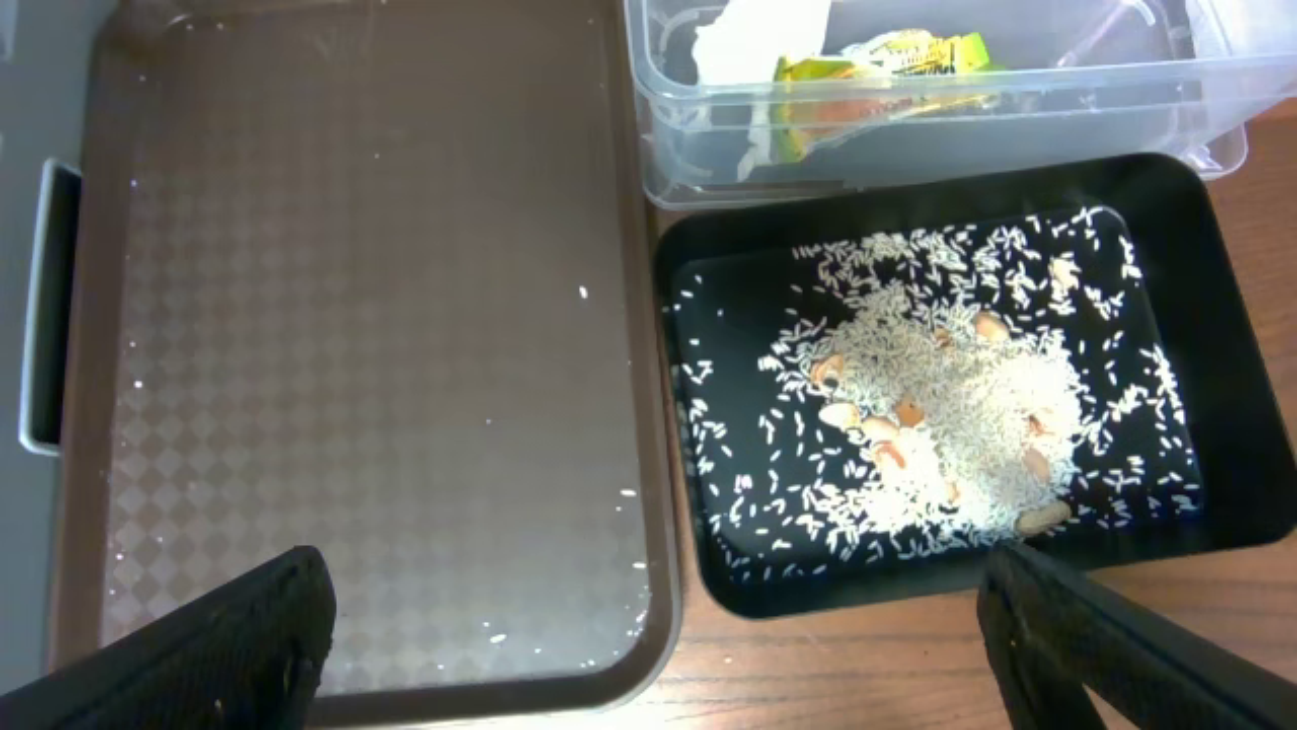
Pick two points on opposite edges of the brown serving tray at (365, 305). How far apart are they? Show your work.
True size ≈ 29.8 cm
Edge pixels: (69, 362), (655, 362)
Apparent size = 655 - 69 = 586 px
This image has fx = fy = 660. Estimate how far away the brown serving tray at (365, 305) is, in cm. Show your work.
Distance from the camera = focal length × true size / apparent size = 660 × 29.8 / 586 = 33.6 cm
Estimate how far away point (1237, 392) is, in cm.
31.0
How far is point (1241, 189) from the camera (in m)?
0.352
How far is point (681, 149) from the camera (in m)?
0.317
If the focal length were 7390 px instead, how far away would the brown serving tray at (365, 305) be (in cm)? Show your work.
Distance from the camera = focal length × true size / apparent size = 7390 × 29.8 / 586 = 375.8 cm
